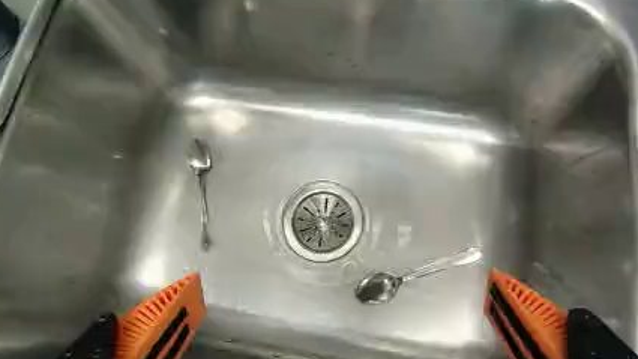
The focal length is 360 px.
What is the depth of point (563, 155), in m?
0.384
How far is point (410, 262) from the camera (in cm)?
46.3
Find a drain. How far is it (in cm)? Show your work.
Position in the image: (322, 212)
Endpoints: (282, 222), (362, 222)
Size in the image = 362 − 282 = 80 px
True size ≈ 10.7 cm
Distance = focal length × true size ÷ size in the image = 360 × 10.7 ÷ 80 = 48.1 cm
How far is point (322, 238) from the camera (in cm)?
47.9
